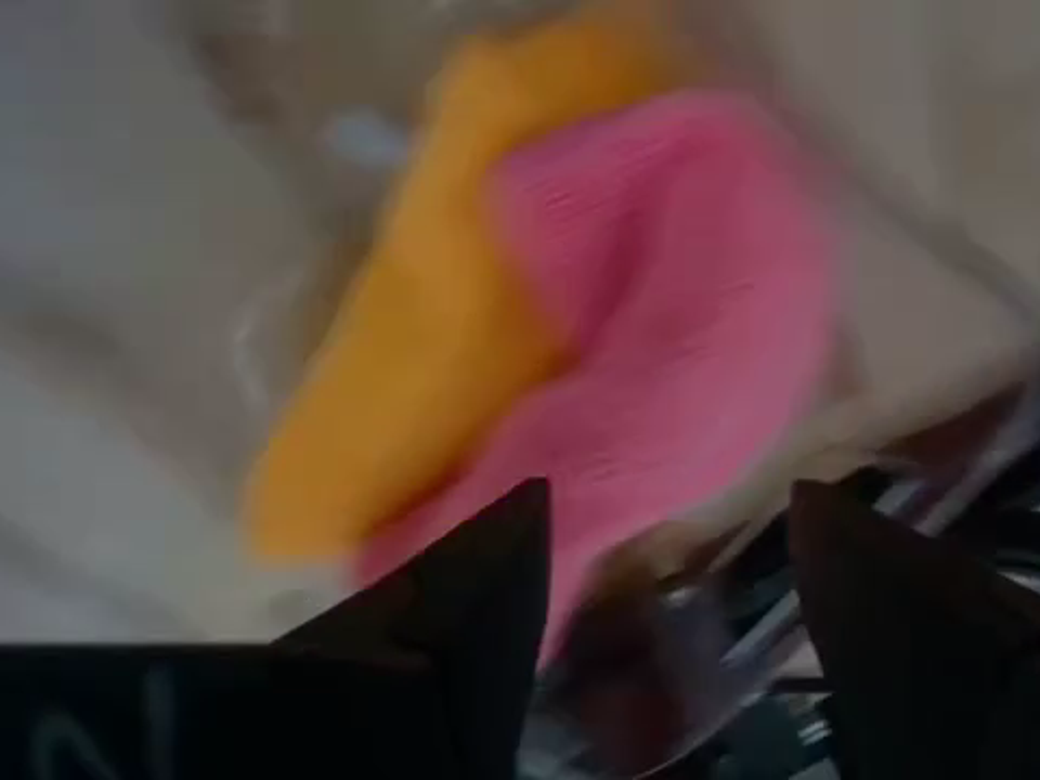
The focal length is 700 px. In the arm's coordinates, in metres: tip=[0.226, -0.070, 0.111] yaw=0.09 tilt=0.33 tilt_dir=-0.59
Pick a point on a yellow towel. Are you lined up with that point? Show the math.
Yellow towel: at (438, 345)
Spot straight below the gripper: (575, 302)
Offset right in the picture: about -0.036 m
Offset up in the picture: about -0.008 m
Picture right, in the arm's axes = (cos(yaw), sin(yaw)) = (cos(0.09), sin(0.09)) = (0.996, 0.090)
Picture up, in the arm's axes = (-sin(yaw), cos(yaw)) = (-0.090, 0.996)
Move = offset right * picture right + offset up * picture up = -0.036 * (0.996, 0.090) + (-0.008) * (-0.090, 0.996) = (-0.035, -0.011) m
Target = tip + move = (0.226, -0.070) + (-0.035, -0.011) = (0.191, -0.081) m
Length of the move = sqrt((-0.035)^2 + (-0.011)^2) = 0.037 m
Lined up (within 0.02 m)? 0.037 >= 0.02, so no
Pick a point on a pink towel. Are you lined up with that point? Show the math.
Pink towel: at (661, 226)
Spot straight below the gripper: (575, 302)
Offset right in the picture: about 0.022 m
Offset up in the picture: about 0.018 m
Picture right, in the arm's axes = (cos(yaw), sin(yaw)) = (cos(0.09), sin(0.09)) = (0.996, 0.090)
Picture up, in the arm's axes = (-sin(yaw), cos(yaw)) = (-0.090, 0.996)
Move = offset right * picture right + offset up * picture up = 0.022 * (0.996, 0.090) + 0.018 * (-0.090, 0.996) = (0.020, 0.020) m
Target = tip + move = (0.226, -0.070) + (0.020, 0.020) = (0.246, -0.050) m
Length of the move = sqrt(0.020^2 + 0.020^2) = 0.028 m
Lined up (within 0.02 m)? 0.028 >= 0.02, so no
